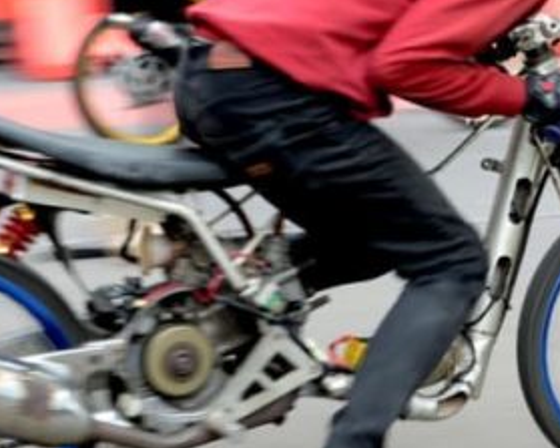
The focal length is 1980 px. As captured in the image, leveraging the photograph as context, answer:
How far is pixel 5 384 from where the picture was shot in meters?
4.28

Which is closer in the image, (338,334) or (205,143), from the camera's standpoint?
(205,143)

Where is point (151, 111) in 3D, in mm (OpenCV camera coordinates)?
(-592, -519, 9157)

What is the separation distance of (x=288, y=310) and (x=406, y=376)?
319 mm

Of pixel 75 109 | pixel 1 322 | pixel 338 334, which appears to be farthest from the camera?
pixel 75 109

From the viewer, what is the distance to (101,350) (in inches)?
174

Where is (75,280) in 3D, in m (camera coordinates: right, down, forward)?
(-0.48, 0.13, 4.65)

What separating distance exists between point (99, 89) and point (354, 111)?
16.6 feet

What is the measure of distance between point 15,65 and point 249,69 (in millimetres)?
7906

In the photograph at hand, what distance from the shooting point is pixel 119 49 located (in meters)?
9.21

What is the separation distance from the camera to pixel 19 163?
434cm

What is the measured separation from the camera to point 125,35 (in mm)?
8234

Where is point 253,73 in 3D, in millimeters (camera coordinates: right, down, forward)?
(-58, -336, 4422)

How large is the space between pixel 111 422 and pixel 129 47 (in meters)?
4.88

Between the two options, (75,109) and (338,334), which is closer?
(338,334)

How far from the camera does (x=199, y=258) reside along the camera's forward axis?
4.49 meters

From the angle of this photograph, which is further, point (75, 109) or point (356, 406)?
point (75, 109)

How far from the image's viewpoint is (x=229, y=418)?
4508 mm

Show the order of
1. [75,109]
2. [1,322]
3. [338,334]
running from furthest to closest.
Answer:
1. [75,109]
2. [338,334]
3. [1,322]

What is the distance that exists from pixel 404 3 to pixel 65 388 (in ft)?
3.71

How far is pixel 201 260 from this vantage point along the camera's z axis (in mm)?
4490

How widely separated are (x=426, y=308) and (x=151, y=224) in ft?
2.13

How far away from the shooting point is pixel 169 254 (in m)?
4.50
